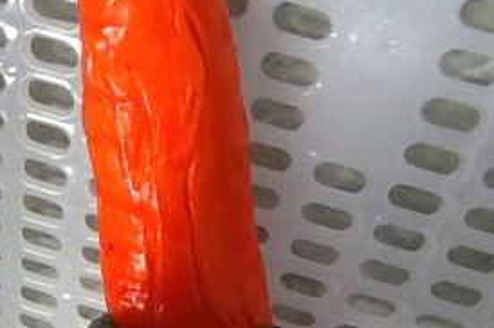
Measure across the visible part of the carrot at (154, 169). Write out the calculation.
Real span: about 2.7 cm
Edges: (95, 176), (248, 159)
Span in the image = sqrt((248 - 95)^2 + (176 - 159)^2) = 154 px
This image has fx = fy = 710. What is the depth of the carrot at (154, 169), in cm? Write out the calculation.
Distance from the camera = focal length * real span / span in the image = 710 * 2.7 / 154 = 12.4 cm
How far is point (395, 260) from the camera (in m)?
0.15
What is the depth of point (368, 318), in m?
0.16
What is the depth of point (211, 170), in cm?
12.1
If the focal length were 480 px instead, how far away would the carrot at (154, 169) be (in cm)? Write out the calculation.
Distance from the camera = focal length * real span / span in the image = 480 * 2.7 / 154 = 8.4 cm
